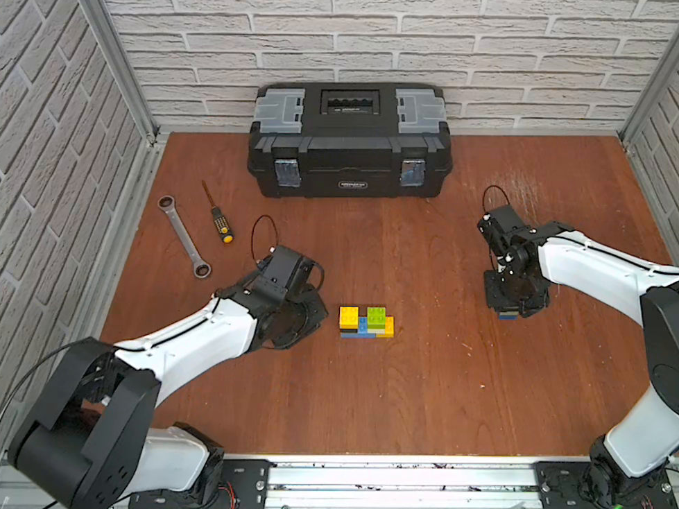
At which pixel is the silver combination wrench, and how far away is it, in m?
(200, 269), 0.986 m
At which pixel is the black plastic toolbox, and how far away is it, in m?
(307, 140), 0.970 m
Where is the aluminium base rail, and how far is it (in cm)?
(314, 492), 77.1 cm
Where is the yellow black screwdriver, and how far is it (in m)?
(221, 225), 1.025 m
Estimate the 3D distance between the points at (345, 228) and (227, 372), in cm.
35.5
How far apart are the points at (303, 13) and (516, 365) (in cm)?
78.7
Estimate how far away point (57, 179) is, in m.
0.898
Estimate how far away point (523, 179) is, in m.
1.142
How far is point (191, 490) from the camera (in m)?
0.635
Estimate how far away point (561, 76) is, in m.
1.156
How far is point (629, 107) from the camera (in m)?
1.211
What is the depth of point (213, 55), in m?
1.111
